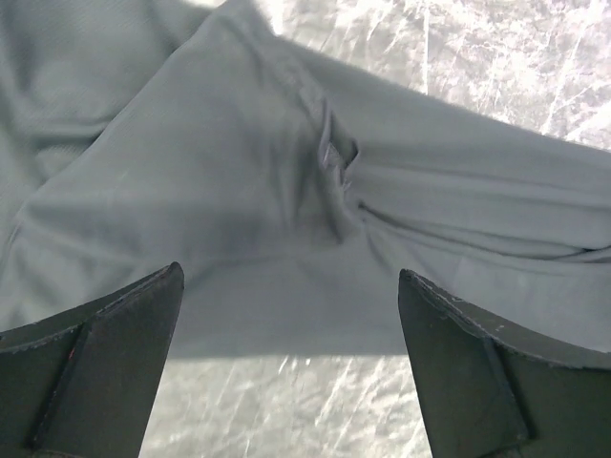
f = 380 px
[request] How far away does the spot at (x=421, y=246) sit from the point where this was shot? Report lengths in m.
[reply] 0.295 m
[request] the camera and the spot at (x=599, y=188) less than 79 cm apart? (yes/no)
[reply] Yes
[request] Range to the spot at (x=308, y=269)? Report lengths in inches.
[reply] 10.4 in
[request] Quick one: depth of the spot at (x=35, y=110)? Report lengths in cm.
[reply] 18.8 cm
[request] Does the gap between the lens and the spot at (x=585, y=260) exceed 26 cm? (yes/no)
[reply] Yes
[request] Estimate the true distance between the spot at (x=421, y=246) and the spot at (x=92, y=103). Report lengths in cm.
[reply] 24.1 cm
